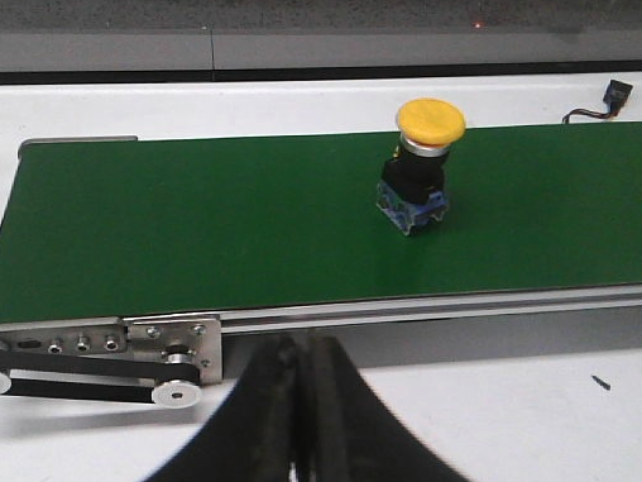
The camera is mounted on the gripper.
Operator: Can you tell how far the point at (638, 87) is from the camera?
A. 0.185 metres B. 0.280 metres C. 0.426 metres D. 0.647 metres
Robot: D
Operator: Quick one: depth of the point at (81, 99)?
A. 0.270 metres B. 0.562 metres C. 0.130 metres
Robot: B
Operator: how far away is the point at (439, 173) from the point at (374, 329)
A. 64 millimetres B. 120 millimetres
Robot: B
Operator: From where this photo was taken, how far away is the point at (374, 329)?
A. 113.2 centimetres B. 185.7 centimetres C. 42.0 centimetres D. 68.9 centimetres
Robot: C
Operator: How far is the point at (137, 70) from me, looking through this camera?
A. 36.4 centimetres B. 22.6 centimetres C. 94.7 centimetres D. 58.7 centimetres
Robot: D
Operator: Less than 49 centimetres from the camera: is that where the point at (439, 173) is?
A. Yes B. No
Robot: A
